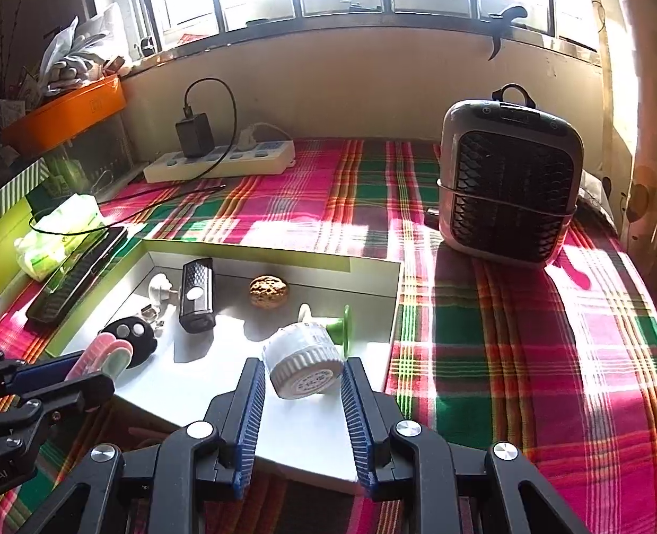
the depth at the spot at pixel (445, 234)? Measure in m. 0.273 m from the camera.
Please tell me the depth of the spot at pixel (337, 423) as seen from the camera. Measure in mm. Looks like 171 mm.
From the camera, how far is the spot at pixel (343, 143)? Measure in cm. Estimated at 51.0 cm.
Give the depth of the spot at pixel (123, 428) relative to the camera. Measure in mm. It's 169 mm away.
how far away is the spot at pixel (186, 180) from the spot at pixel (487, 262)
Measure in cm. That's roughly 43.6 cm.
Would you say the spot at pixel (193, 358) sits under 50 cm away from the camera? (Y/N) Y
